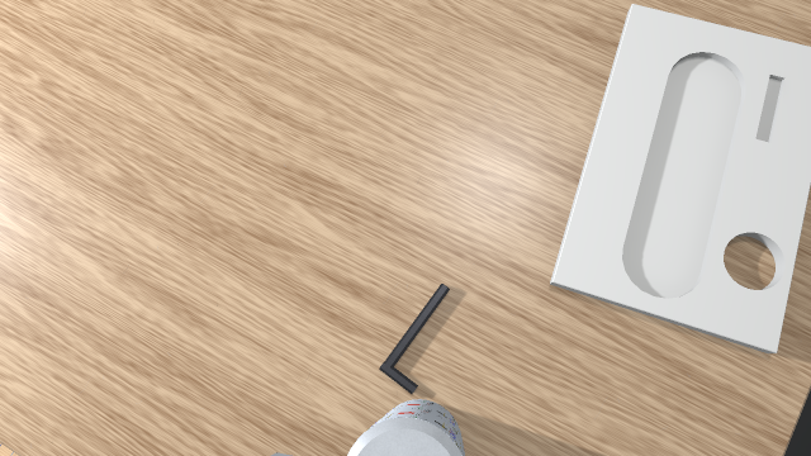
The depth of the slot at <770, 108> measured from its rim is 0.4 centimetres.
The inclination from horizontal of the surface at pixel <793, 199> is 0°.
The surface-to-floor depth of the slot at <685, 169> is 0.6 centimetres.
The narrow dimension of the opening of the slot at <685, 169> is 5.2 centimetres.
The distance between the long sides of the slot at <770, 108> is 1.0 centimetres.
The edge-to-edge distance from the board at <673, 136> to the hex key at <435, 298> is 6.6 centimetres.
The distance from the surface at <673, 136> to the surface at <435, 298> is 19.7 centimetres.
